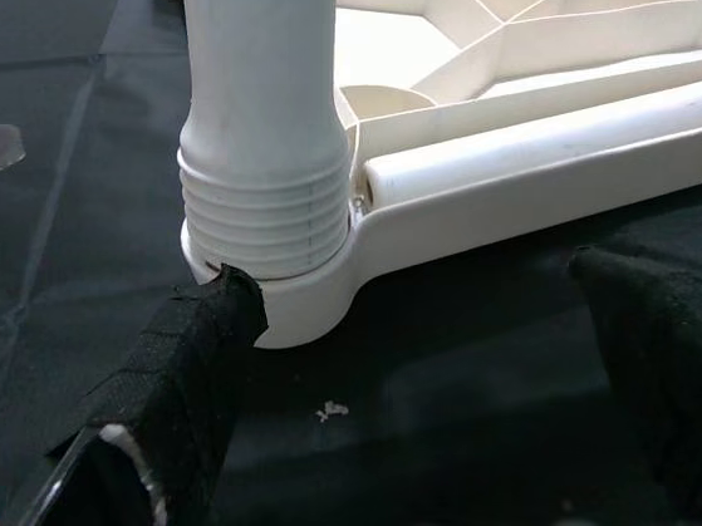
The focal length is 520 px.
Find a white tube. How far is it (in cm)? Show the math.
Pixel: (264, 155)
Endpoints: (192, 101), (332, 101)
Span in the image = 332 - 192 = 140 px
Real span: about 3.4 cm
Distance from the camera = focal length * real span / span in the image = 520 * 3.4 / 140 = 12.6 cm
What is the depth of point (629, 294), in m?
0.08
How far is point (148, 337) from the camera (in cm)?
7.3
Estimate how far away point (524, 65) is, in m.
0.28
